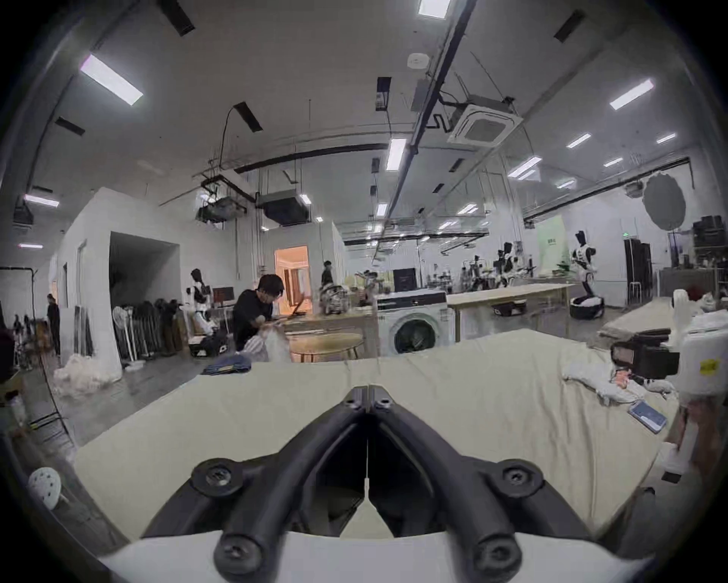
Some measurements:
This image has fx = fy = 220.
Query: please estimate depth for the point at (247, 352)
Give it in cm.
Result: 166.0 cm
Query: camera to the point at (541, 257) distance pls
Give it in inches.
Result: 166.5 in
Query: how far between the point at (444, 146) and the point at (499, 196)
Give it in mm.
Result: 2446 mm
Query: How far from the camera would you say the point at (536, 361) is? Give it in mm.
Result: 703 mm
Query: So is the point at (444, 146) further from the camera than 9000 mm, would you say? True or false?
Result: false
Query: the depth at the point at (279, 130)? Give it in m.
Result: 4.401 m
